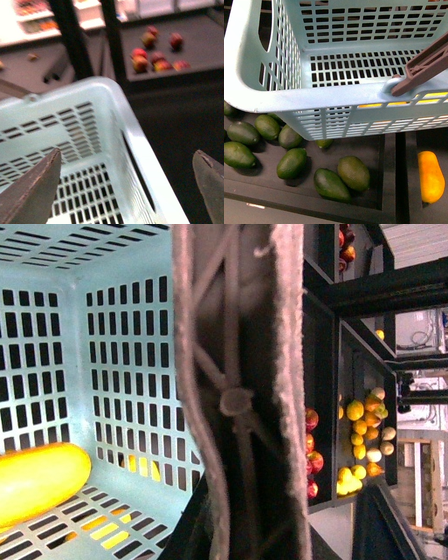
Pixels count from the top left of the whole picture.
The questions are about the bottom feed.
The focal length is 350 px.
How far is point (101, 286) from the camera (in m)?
0.306
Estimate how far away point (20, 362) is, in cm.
29.8
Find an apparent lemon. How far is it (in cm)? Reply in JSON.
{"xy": [18, 481], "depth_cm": 27.3}
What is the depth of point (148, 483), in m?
0.316
